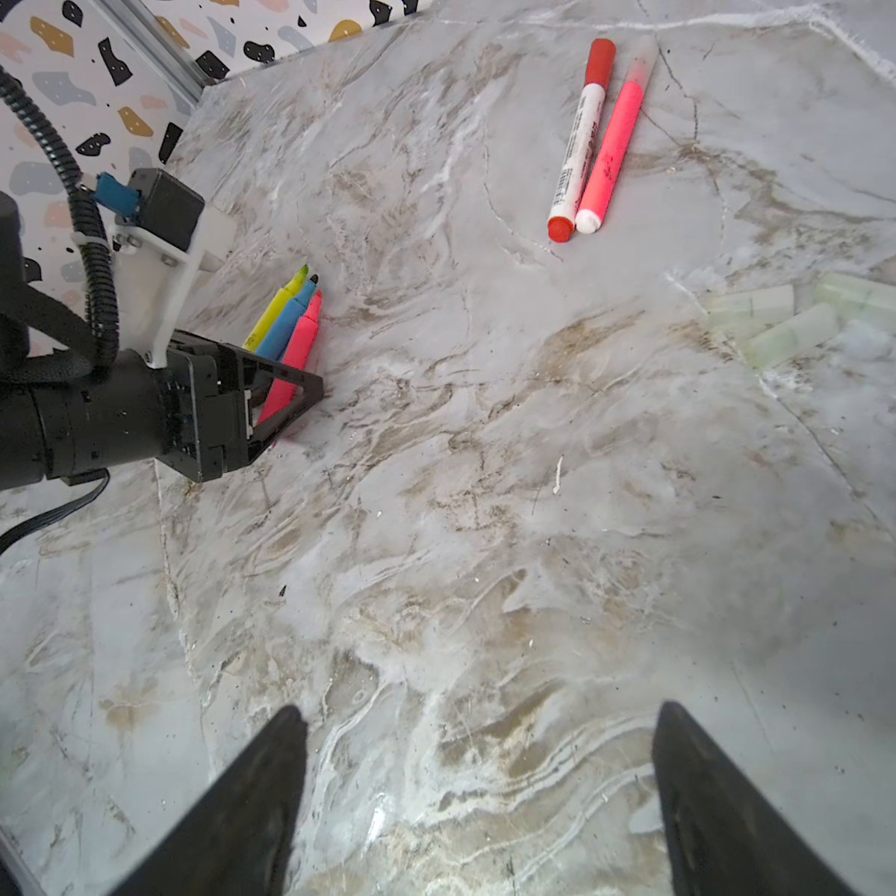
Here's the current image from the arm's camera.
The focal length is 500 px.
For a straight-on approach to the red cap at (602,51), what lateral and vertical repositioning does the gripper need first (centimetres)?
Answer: right: 8.7 cm / up: 15.5 cm
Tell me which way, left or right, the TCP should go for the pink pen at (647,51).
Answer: right
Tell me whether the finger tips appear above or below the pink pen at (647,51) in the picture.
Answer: below
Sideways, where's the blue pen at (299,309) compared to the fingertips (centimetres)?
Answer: left: 13.5 cm
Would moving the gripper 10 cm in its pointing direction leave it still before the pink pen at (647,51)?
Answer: yes
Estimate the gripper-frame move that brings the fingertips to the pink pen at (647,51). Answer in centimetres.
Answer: right: 11.7 cm / up: 15.5 cm / forward: 34.7 cm
